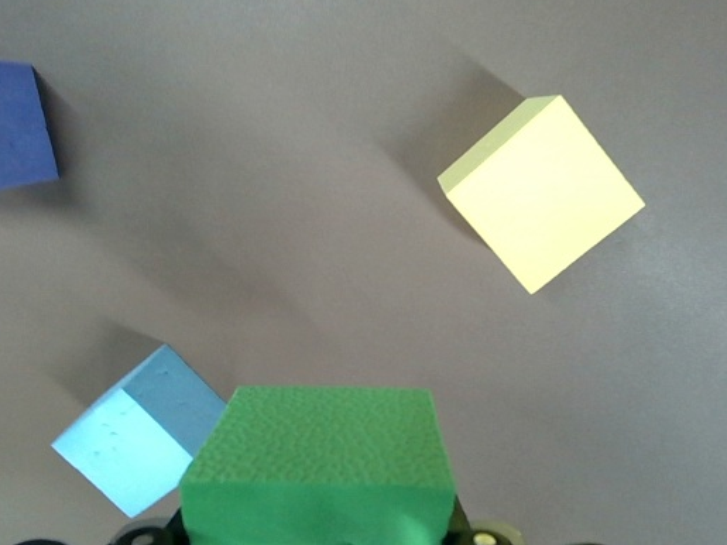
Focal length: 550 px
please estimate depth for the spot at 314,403 151 mm
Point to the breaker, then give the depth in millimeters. This photo doesn't show any breaker.
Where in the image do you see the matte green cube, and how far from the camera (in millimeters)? 318,487, 111 mm
